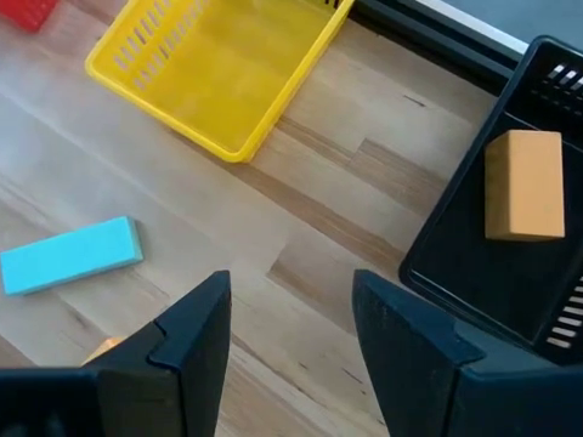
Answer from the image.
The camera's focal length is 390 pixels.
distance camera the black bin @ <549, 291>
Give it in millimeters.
238 mm

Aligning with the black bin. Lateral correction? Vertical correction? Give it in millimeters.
167 mm right, 69 mm down

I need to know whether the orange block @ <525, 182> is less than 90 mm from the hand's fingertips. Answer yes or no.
no

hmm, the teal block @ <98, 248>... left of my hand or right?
left

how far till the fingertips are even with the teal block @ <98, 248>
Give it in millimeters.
133 mm

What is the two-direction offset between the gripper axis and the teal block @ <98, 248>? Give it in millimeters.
114 mm left, 50 mm down

